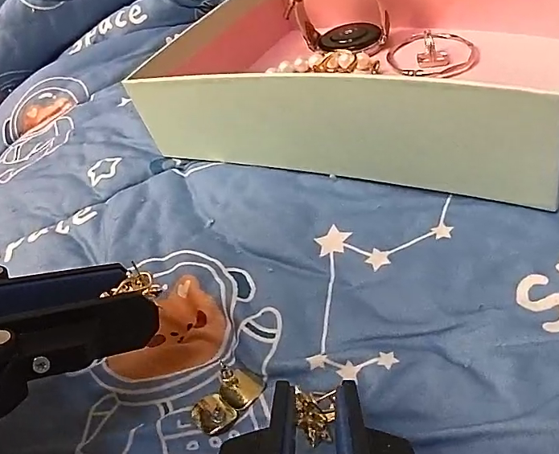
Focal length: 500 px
| camera-to-point 71,137 distance | 29.3 cm |
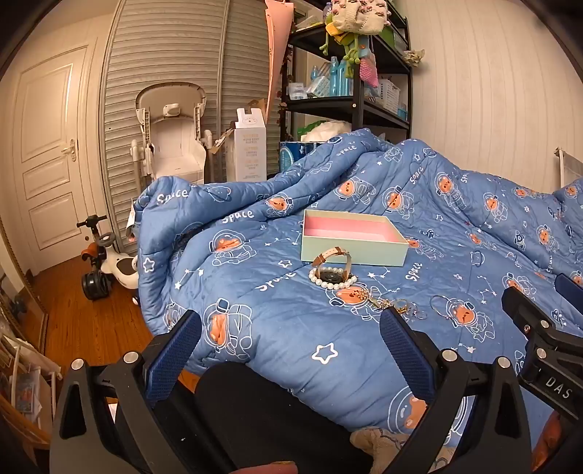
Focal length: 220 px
| camera-to-point 209,89 distance | 124.2 cm |
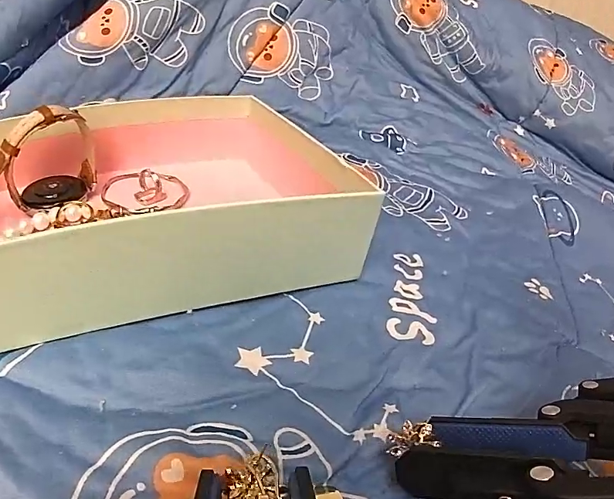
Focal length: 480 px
| camera-to-point 57,131 distance | 25.2 cm |
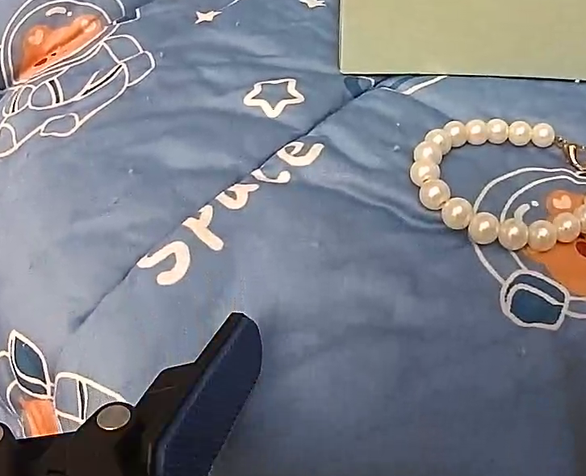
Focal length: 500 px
| camera-to-point 307,37 distance | 21.2 cm |
